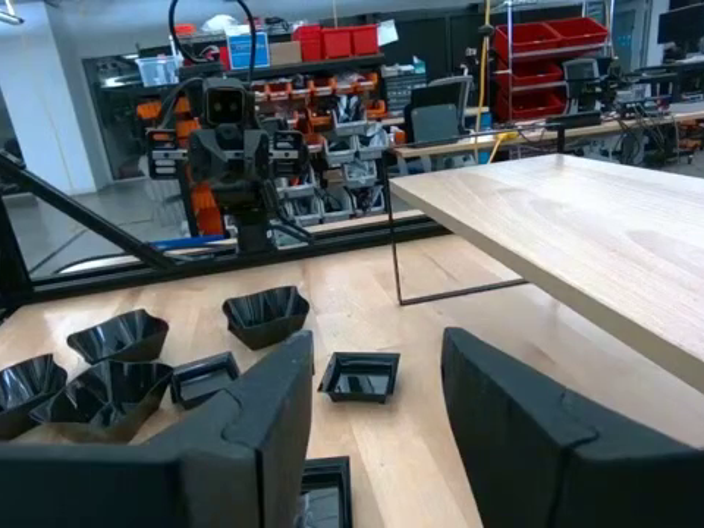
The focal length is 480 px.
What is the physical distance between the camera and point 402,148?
7.865 ft

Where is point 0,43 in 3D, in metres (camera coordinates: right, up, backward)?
(-2.906, 1.828, -3.803)

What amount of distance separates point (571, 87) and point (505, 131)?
4.862ft

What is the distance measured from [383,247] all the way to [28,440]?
1.828 ft

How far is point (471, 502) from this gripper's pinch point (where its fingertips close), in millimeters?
252

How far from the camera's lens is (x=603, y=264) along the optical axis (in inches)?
10.53

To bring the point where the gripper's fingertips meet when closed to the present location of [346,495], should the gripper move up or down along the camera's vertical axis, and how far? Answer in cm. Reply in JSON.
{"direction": "down", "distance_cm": 13.2}

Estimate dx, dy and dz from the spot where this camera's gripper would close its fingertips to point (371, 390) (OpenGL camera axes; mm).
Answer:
(12, -92, -312)

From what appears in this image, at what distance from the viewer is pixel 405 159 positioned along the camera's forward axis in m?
2.552

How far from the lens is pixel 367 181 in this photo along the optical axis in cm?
224.9

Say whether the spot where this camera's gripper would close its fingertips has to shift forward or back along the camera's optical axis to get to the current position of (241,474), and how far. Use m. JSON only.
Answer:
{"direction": "back", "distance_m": 0.057}

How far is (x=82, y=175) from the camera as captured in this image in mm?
4157

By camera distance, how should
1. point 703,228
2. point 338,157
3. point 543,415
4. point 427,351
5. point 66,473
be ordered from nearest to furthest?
point 66,473 → point 543,415 → point 703,228 → point 427,351 → point 338,157

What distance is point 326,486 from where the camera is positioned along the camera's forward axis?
12.69 inches

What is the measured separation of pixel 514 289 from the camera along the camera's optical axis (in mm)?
608

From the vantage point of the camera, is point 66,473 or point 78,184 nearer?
point 66,473

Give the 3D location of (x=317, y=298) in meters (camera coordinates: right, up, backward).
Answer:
(-0.047, -0.046, -0.638)

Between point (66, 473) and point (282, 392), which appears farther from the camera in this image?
point (282, 392)

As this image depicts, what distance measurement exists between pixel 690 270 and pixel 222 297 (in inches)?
21.90

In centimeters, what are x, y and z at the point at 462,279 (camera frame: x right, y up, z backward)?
(14.8, -2.1, -65.7)

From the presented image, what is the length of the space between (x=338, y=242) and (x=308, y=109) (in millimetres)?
1560

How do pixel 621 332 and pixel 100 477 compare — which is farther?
pixel 621 332

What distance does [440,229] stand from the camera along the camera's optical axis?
0.846m

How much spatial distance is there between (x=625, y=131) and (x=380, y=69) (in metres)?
1.560

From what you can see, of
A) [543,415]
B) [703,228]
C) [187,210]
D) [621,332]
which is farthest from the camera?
[187,210]

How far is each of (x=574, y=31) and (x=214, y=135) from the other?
13.110ft

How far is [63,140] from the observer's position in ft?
13.350
